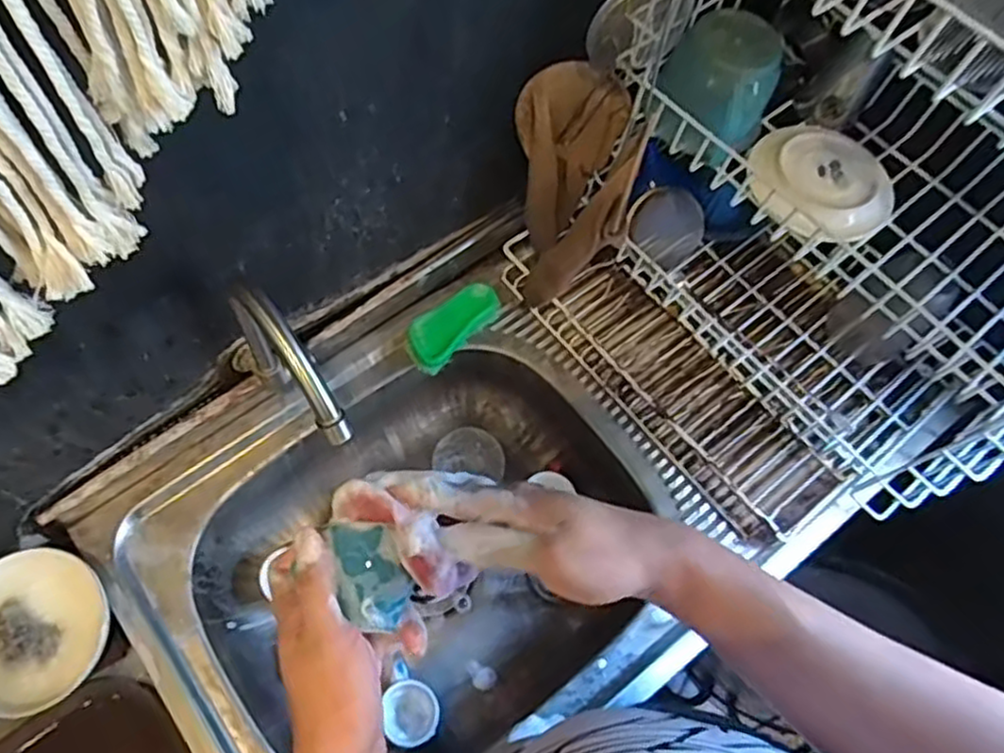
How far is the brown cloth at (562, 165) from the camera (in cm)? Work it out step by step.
Opposite edges: (557, 62), (567, 289)
True size ≈ 23.6 cm
Apparent size = sqrt((567 - 557)^2 + (289 - 62)^2) = 227 px
Focal length ≈ 730 px
Depth = focal length * true size / apparent size = 730 * 23.6 / 227 = 75.9 cm
